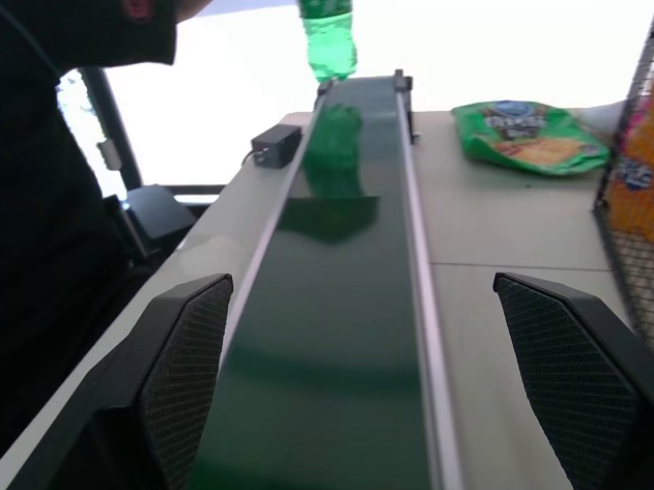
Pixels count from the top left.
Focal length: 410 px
### If I'm looking through this camera, how far away is the chip bag @ (x=529, y=137)? No need to be exact.
453 mm

### Depth reading at the spot at pixel (x=505, y=179)? No need to be exact.
410 mm

### Pick the nearer of the spot at pixel (x=18, y=473) and the spot at pixel (x=587, y=231).
the spot at pixel (x=18, y=473)

